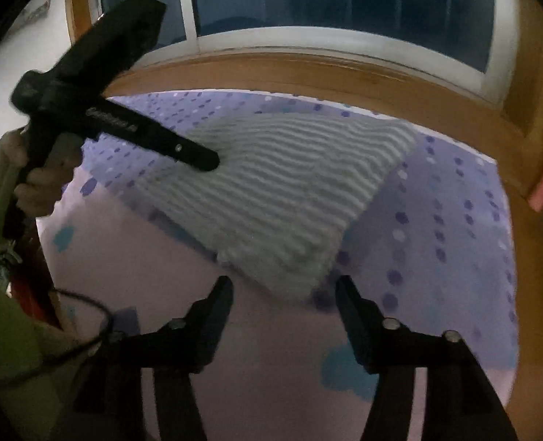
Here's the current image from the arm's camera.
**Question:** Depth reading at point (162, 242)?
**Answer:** about 181mm

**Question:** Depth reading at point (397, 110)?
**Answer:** about 259mm

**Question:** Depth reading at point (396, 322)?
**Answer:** about 73mm

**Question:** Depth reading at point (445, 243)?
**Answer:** about 154mm

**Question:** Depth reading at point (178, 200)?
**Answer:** about 174mm

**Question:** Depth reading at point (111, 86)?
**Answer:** about 578mm

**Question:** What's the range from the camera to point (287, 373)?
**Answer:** about 110mm

